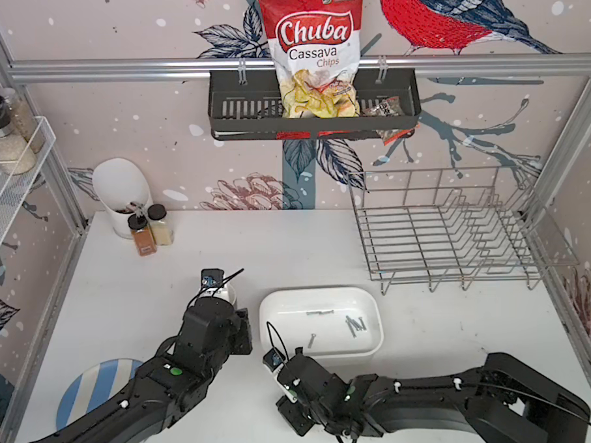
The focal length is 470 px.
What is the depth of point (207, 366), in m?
0.654
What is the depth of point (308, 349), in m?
0.986
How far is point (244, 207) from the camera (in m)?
1.268
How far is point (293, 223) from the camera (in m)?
1.257
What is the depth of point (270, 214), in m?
1.267
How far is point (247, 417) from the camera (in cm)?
90.9
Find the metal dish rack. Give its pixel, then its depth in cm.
(466, 227), 112.6 cm
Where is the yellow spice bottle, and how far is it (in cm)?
(157, 211), 112.5 cm
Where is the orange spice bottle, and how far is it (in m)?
(144, 236), 1.123 m
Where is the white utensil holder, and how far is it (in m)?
(120, 184), 1.139 m
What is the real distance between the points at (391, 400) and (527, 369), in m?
0.170
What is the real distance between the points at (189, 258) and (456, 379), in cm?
76.4
